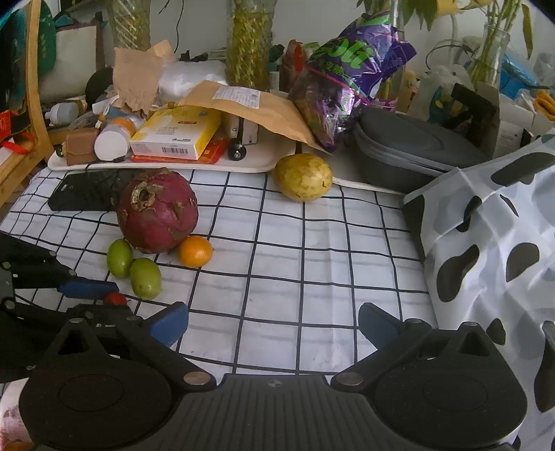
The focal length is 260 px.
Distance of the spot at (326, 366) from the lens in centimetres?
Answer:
18.1
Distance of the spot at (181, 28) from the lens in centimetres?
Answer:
65.7
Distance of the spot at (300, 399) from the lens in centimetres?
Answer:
4.8
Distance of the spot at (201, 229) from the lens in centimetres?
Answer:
25.8
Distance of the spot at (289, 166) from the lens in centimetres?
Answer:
26.5
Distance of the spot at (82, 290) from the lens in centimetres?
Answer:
16.6
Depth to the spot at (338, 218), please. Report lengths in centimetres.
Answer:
28.0
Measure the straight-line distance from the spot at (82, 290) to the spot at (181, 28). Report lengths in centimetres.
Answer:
96.6
